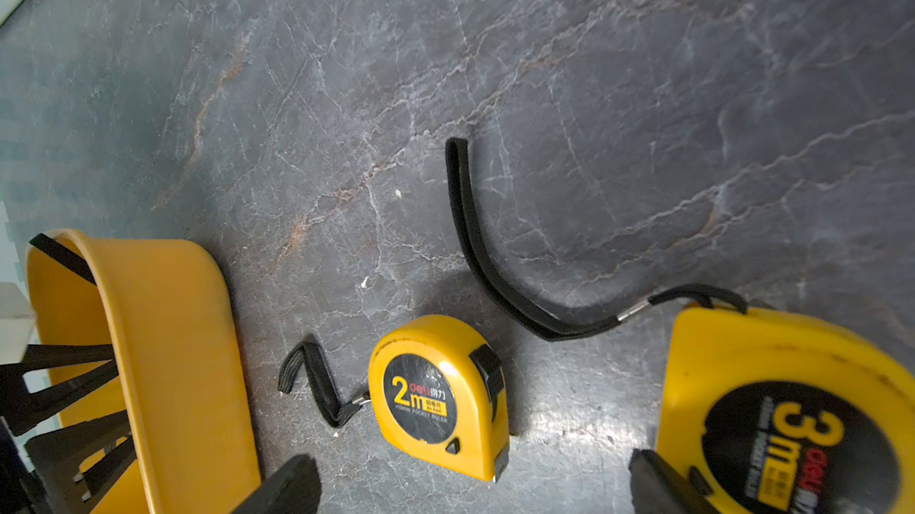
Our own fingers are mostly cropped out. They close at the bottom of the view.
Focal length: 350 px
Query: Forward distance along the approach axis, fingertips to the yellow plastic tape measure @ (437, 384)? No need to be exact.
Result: 0.04 meters
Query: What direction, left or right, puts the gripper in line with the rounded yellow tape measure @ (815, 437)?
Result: right
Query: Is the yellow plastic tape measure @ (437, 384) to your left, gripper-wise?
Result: yep
